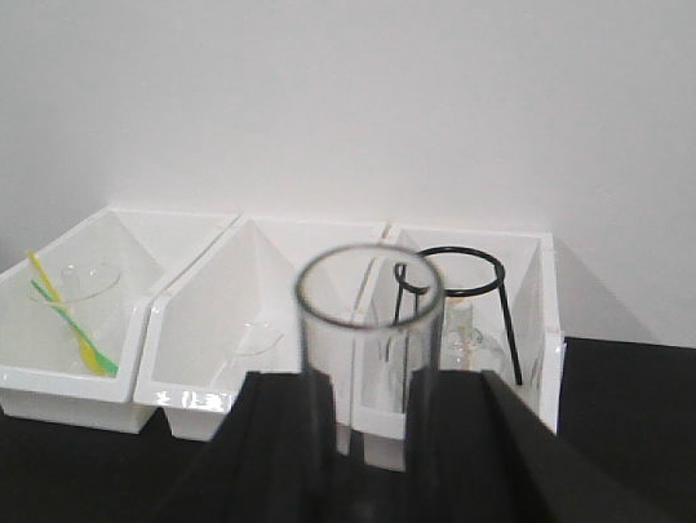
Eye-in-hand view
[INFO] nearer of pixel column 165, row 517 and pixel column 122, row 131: pixel column 165, row 517
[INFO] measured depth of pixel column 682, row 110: 20.8 inches
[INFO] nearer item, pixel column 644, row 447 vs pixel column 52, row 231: pixel column 644, row 447
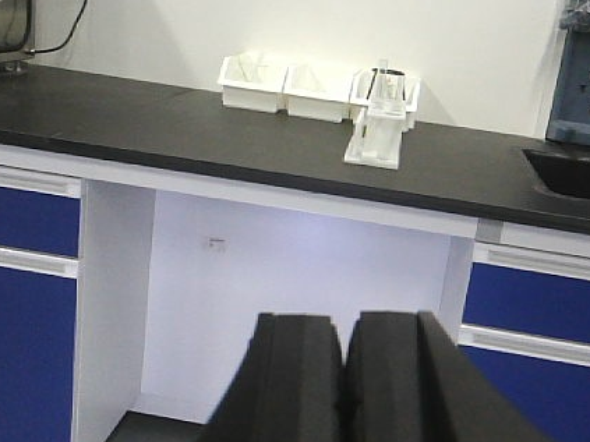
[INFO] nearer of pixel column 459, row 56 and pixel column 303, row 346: pixel column 303, row 346
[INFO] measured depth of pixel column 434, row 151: 54.9 inches
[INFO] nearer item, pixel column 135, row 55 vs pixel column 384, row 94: pixel column 384, row 94
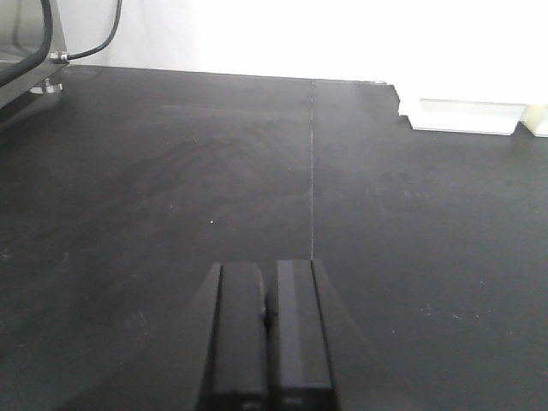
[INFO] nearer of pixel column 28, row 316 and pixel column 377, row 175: pixel column 28, row 316
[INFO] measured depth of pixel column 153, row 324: 11.4 inches
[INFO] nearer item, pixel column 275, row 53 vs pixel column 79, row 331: pixel column 79, row 331
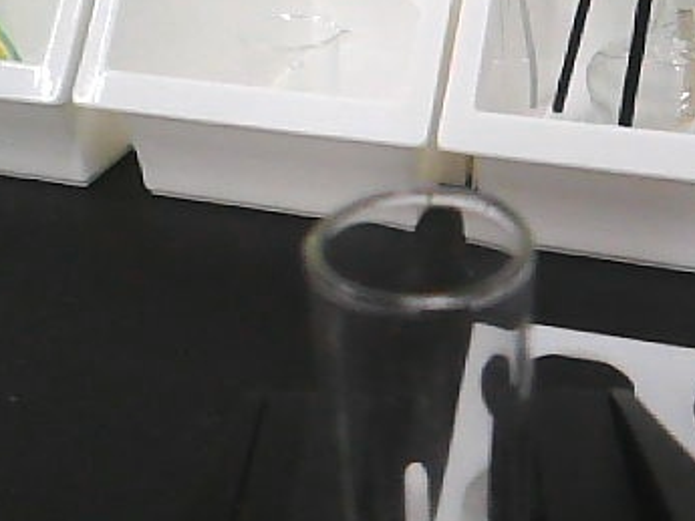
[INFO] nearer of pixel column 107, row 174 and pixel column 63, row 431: pixel column 63, row 431
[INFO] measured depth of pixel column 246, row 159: 16.8 inches
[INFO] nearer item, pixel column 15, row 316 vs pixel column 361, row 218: pixel column 361, row 218
